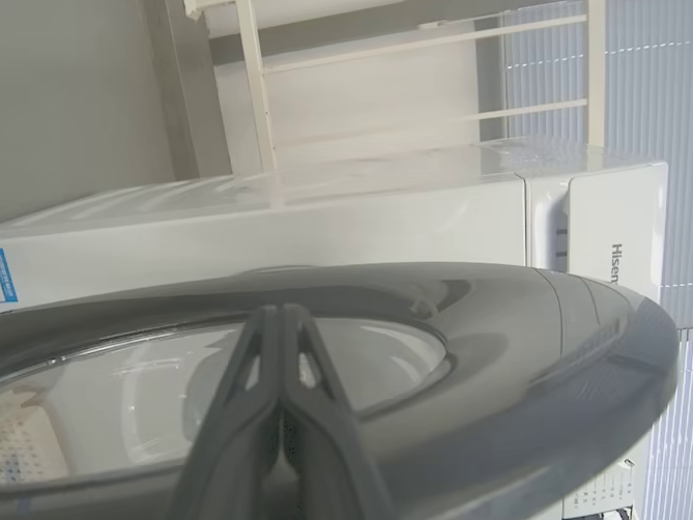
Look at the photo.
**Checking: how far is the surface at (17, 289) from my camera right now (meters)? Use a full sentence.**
Along the camera's viewing axis, the surface at (17, 289) is 0.560 meters out.

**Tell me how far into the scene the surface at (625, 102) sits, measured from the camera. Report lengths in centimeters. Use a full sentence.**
Looking through the camera, the surface at (625, 102) is about 123.5 centimeters away.

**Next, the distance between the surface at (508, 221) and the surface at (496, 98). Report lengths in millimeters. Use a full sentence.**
The surface at (508, 221) and the surface at (496, 98) sit about 822 millimeters from each other.

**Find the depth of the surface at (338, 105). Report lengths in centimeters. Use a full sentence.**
The camera is separated from the surface at (338, 105) by 122.0 centimeters.

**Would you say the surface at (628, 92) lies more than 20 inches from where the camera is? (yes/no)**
yes

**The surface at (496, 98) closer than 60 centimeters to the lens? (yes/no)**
no

